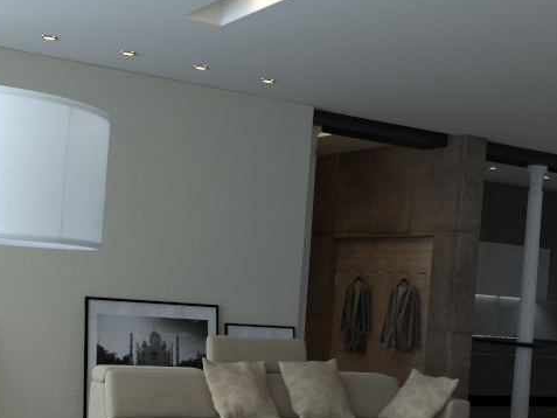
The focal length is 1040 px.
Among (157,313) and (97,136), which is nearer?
(97,136)

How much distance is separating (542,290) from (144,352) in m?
7.60

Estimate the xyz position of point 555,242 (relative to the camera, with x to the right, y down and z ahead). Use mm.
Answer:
(3897, 466, 14445)

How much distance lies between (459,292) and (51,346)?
4139mm

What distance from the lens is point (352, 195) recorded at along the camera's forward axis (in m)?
12.0

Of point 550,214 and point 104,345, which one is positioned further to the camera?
point 550,214

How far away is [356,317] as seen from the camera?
1169cm

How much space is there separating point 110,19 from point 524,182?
8120 mm

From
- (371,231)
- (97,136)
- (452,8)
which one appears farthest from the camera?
(371,231)

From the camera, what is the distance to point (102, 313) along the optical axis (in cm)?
839

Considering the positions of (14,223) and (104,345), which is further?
(104,345)

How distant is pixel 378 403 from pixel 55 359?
259 cm

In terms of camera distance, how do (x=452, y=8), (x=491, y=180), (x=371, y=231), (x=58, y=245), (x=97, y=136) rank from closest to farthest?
1. (x=97, y=136)
2. (x=58, y=245)
3. (x=452, y=8)
4. (x=371, y=231)
5. (x=491, y=180)

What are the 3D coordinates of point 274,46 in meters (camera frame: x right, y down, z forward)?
(-0.02, -1.13, 7.36)

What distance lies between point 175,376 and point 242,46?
2366mm

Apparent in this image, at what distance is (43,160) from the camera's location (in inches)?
104

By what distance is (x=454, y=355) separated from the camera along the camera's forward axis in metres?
10.2

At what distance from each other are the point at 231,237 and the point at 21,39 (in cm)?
242

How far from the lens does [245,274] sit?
909cm

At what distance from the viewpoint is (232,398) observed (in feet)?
22.8

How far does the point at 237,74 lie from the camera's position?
840 centimetres

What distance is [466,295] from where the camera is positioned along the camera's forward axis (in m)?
10.3

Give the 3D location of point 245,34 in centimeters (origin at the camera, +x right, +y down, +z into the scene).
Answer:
(-22, -117, 710)
